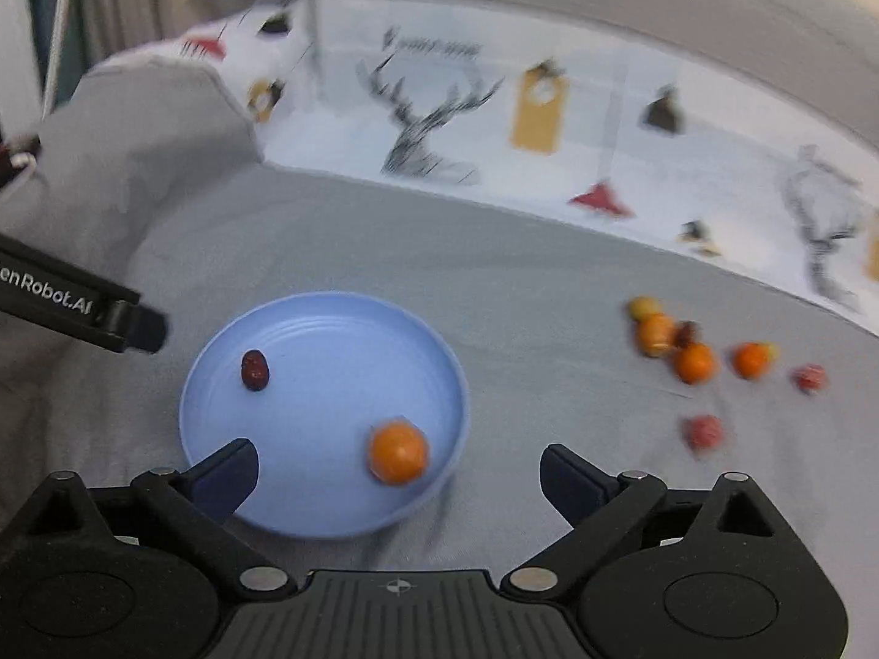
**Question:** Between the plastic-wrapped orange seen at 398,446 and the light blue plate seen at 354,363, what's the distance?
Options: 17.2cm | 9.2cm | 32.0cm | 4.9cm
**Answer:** 9.2cm

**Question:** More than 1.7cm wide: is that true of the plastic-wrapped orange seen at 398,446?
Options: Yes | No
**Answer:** Yes

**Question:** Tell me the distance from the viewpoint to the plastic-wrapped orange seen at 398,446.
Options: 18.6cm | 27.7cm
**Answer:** 27.7cm

